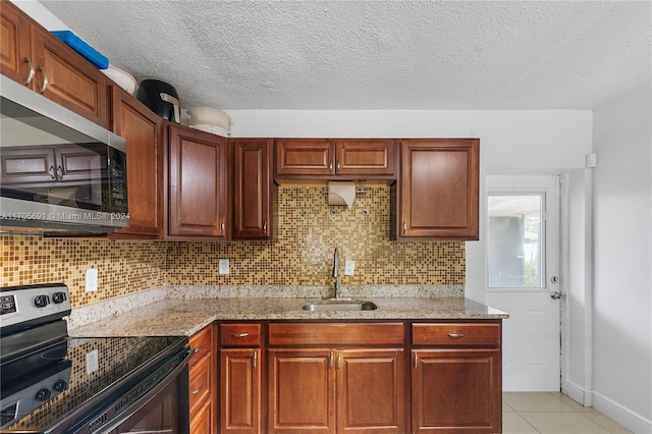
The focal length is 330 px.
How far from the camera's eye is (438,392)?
2092mm

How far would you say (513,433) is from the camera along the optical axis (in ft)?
7.75

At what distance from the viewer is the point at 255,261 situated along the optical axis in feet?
8.83

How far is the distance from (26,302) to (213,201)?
45.2 inches

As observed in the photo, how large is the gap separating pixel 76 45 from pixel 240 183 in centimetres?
121

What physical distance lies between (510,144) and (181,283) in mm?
2929

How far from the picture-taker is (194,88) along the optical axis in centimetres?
236

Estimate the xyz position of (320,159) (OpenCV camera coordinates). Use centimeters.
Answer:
(-4, -42, 241)

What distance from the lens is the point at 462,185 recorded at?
7.85 feet

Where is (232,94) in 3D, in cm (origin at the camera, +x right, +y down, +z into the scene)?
(-69, -90, 246)

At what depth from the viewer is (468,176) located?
239cm

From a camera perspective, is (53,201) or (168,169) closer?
(53,201)

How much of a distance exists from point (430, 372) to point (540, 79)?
2.06m

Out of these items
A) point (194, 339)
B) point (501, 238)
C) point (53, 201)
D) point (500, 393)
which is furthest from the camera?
point (501, 238)

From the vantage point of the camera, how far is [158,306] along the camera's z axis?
237 cm

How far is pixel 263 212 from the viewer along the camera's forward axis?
7.88 feet

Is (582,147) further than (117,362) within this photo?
Yes

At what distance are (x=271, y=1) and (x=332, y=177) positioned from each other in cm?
118

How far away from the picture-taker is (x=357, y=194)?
2.71m

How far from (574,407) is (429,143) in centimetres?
245

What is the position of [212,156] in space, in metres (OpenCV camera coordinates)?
(-0.78, -0.42, 2.29)

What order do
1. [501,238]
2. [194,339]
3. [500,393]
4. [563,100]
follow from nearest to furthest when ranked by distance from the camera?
[194,339] → [500,393] → [563,100] → [501,238]

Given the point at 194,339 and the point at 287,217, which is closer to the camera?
the point at 194,339
